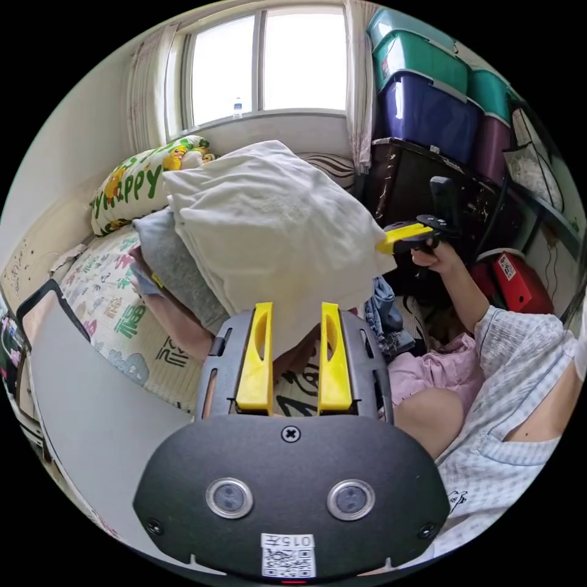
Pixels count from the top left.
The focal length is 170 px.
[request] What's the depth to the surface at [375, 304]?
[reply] Around 18.5 inches
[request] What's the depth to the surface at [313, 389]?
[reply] Around 8.6 inches
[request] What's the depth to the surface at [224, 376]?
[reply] Around 2.7 inches
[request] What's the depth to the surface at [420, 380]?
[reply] Around 14.2 inches
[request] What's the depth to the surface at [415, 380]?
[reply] Around 14.5 inches
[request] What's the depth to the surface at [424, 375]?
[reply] Around 14.7 inches
